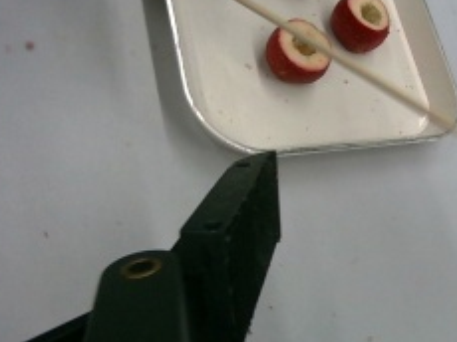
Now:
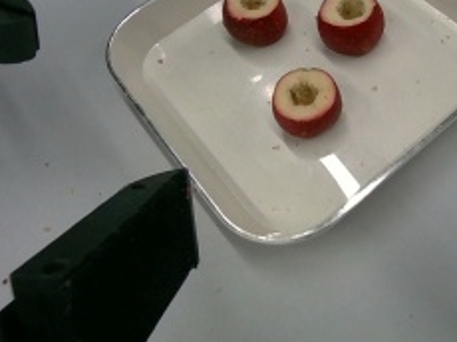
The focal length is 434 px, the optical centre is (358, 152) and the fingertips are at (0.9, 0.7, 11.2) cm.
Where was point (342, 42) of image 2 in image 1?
[348, 32]
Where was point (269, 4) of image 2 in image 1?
out of view
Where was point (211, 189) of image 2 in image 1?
[179, 56]
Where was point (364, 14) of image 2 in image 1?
[377, 26]
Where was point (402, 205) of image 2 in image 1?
[317, 179]
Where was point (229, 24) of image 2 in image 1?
out of view
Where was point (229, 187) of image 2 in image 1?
[191, 67]
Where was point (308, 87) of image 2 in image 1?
[307, 43]
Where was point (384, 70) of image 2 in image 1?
[358, 74]
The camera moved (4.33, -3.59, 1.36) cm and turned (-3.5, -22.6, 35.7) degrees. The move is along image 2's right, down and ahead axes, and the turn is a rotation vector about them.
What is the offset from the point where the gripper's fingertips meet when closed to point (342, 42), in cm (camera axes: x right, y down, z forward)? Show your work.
In image 1: (348, 32)
Lens distortion: small
Corrected for the turn = (348, 32) rotated by (3.5, 22.6, -35.7) degrees = (433, -24)
Shift in x = 433 - 342 = 91 px
Pixels from centre = 433 - 358 = 75 px
Depth = (focal length * move right - pixels from centre * move ahead) / shift = (434 * 4.33 - 75 * 1.36) / 91 = (1879.22 - 102) / 91 = 1777.22 / 91 = 19.5 cm
Right of the camera = (x - centre x) * depth / focal length = (342 - 358) * 19.5 / 434 = -0.7 cm
Down from the camera = (y - centre y) * depth / focal length = (42 - 152) * 19.5 / 434 = -4.9 cm
From the fingertips = (right, down, depth) - fingertips = (-0.7, -4.9, 19.5) - (0.9, 0.7, 11.2) = (-1.6, -5.6, 8.3) cm
Between the fingers? no
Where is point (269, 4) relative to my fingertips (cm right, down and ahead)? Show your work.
In image 1: out of view, so can't triangulate
Depth by eye ~ 20.2 cm
Right of the camera = (x - centre x) * depth / focal length = (269 - 358) * 20.2 / 434 = -4.1 cm
Down from the camera = (y - centre y) * depth / focal length = (4 - 152) * 20.2 / 434 = -6.9 cm
From the fingertips = (right, down, depth) - fingertips = (-4.1, -6.9, 20.2) - (0.9, 0.7, 11.2) = (-5.0, -7.6, 9.0) cm
Between the fingers? no
